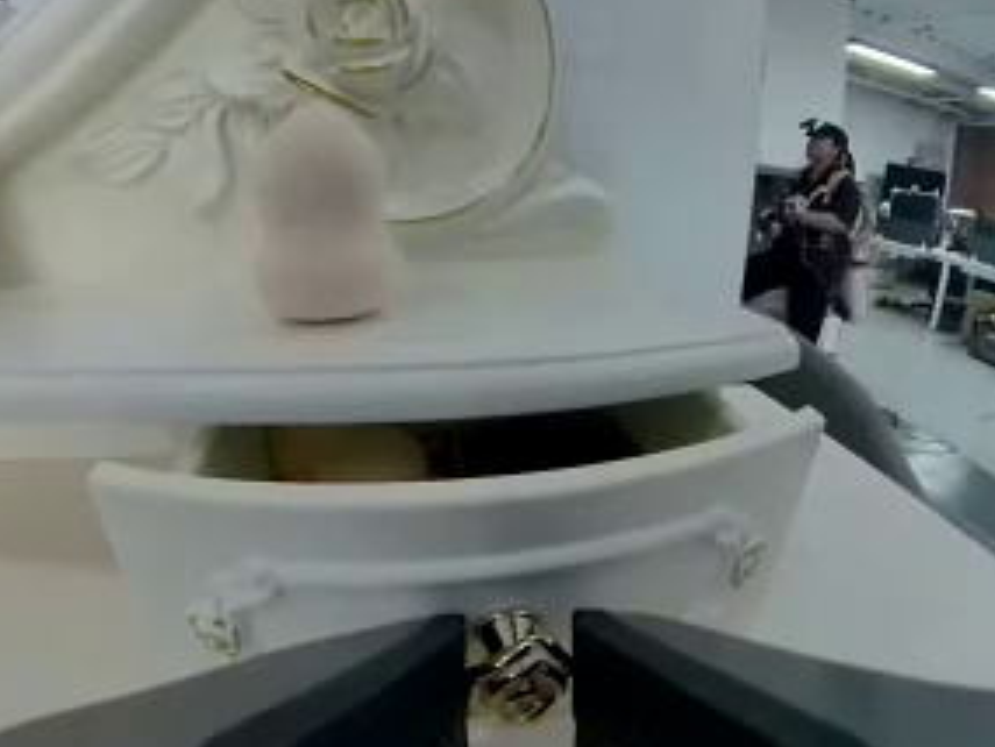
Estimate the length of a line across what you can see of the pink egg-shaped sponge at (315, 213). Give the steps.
True size ≈ 3.2 cm
Endpoints: (257, 215), (379, 211)
Size in the image = √((379 − 257)² + (215 − 211)²) = 122 px
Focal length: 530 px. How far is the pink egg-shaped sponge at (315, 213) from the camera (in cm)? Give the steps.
Distance from the camera = focal length × true size ÷ size in the image = 530 × 3.2 ÷ 122 = 13.9 cm
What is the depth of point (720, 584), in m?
0.119
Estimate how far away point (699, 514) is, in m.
0.112
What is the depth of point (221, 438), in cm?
10.5
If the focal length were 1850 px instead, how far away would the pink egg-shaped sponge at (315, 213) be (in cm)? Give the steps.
Distance from the camera = focal length × true size ÷ size in the image = 1850 × 3.2 ÷ 122 = 48.5 cm
